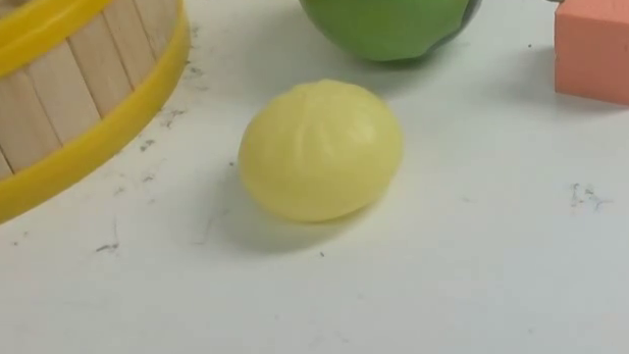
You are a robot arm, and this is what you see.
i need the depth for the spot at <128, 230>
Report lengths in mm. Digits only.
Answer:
333
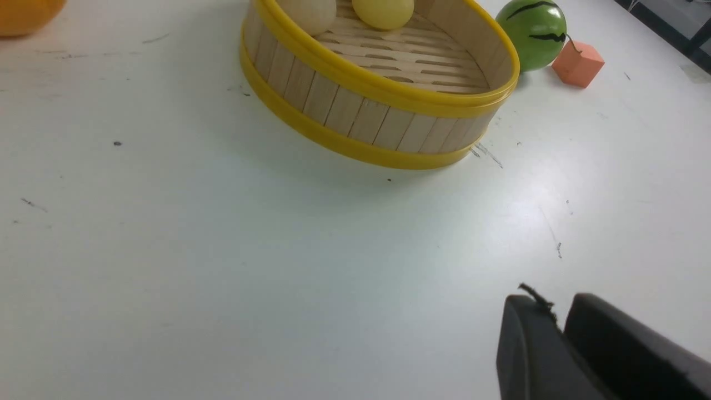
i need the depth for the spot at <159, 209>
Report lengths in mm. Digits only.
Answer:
284
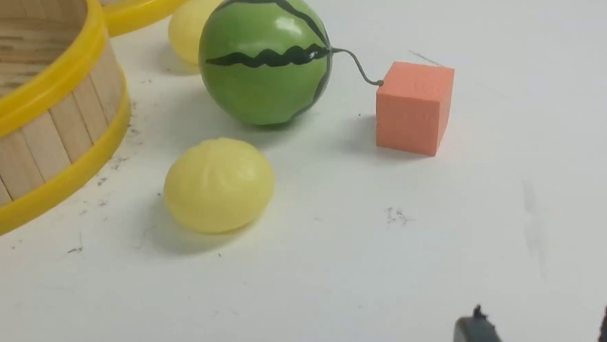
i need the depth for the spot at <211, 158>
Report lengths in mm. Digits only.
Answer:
303
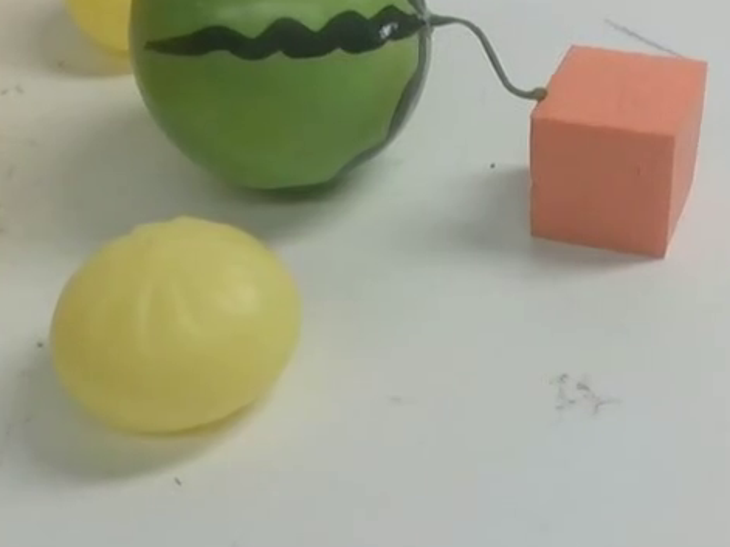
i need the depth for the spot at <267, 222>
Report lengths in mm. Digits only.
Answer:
373
